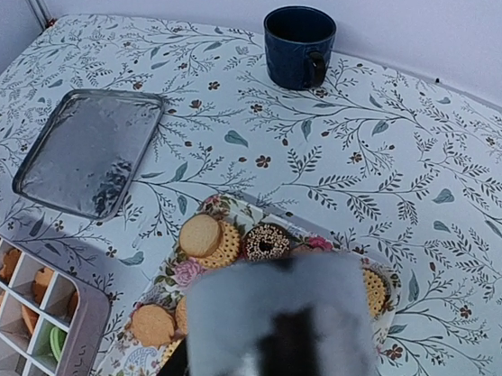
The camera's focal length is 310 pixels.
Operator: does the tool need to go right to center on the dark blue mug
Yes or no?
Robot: yes
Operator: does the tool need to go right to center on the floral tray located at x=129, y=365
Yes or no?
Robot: no
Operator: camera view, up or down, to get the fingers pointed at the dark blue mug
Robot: up
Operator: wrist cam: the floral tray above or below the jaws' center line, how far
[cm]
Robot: 17.1 cm down
